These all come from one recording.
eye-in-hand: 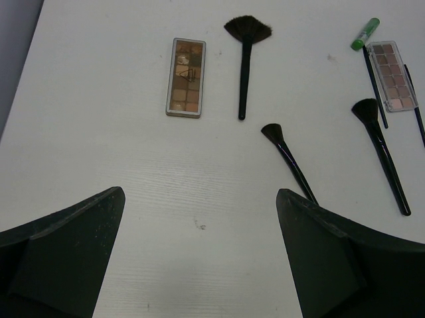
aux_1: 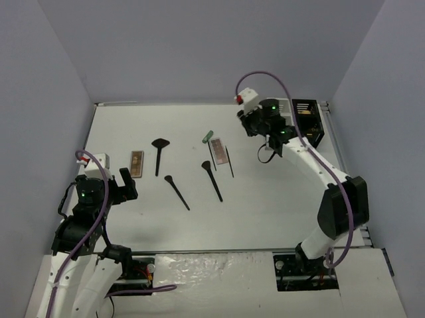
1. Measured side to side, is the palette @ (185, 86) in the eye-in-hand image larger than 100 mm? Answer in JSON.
{"estimate": false}
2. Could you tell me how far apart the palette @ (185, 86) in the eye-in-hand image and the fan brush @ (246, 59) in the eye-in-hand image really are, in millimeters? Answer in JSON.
{"estimate_mm": 106}
